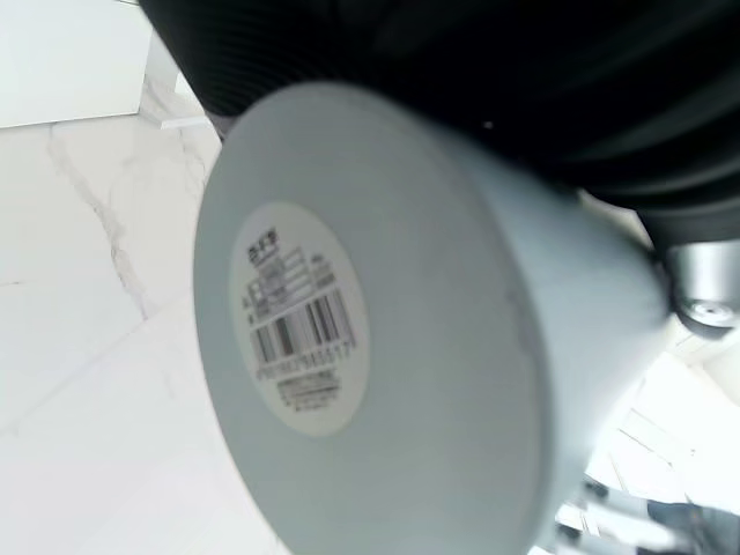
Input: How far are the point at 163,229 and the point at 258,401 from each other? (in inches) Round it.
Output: 25
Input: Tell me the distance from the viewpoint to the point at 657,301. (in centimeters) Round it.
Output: 8
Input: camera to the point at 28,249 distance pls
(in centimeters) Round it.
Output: 48
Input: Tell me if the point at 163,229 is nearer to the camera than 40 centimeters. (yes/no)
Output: no
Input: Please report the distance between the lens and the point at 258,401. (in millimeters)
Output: 78
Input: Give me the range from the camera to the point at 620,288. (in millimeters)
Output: 69
